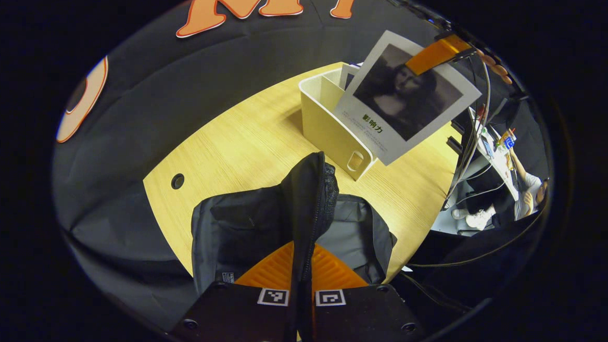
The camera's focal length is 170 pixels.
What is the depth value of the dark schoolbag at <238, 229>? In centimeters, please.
31.5 centimeters
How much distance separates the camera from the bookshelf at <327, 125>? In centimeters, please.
34.8 centimeters
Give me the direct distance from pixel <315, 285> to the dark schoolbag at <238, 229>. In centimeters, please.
29.0 centimeters
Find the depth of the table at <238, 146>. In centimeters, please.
47.0 centimeters
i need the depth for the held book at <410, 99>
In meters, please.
0.190 meters
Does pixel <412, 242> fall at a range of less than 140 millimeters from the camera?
no
